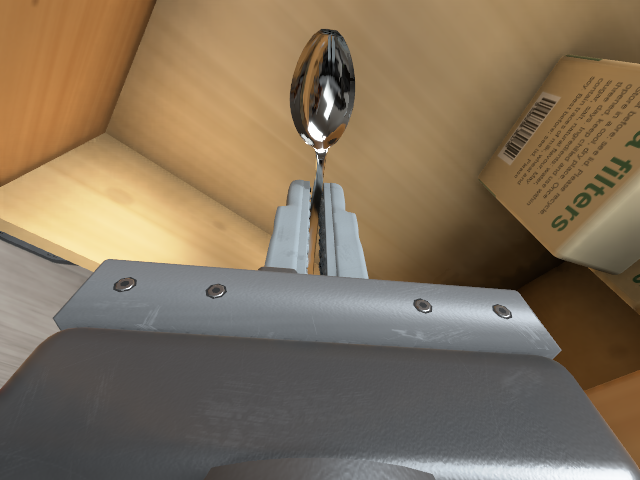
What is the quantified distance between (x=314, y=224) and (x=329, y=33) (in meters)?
0.087

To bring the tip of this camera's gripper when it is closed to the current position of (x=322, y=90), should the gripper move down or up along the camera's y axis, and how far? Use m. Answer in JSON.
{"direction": "up", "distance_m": 0.043}

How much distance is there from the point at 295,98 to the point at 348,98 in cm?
2.4

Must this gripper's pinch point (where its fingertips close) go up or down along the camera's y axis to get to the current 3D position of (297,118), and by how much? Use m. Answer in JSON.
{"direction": "up", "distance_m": 0.030}

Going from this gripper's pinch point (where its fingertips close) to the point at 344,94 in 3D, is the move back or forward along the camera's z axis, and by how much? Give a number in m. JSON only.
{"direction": "back", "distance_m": 0.031}

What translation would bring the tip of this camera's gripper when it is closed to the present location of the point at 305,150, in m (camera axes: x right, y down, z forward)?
(-0.008, -0.044, 0.061)

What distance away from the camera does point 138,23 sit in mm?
173

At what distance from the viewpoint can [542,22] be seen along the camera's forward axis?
0.583ft

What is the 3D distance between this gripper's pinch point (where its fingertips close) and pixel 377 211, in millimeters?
106

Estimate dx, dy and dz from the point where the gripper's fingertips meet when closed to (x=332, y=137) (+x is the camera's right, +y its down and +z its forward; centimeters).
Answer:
(0.8, -2.5, -2.4)

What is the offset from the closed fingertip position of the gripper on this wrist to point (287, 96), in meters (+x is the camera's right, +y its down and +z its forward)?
(-0.019, -0.074, 0.039)

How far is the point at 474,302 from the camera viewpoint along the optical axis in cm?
7.7

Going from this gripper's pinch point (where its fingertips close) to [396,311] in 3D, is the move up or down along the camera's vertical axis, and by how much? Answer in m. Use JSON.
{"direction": "down", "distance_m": 0.040}

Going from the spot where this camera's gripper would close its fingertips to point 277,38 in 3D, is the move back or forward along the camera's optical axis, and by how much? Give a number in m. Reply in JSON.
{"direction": "forward", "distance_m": 0.020}

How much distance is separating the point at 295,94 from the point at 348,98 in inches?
0.93

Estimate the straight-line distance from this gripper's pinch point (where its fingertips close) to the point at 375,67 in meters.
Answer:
0.100

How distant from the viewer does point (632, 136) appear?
0.446 ft

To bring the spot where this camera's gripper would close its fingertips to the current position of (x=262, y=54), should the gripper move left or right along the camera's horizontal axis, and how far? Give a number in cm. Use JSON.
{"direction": "left", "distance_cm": 3.3}

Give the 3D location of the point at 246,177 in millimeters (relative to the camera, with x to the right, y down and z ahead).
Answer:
(-58, -49, 236)

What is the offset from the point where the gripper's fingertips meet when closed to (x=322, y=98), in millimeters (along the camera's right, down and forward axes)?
(4, -40, -29)
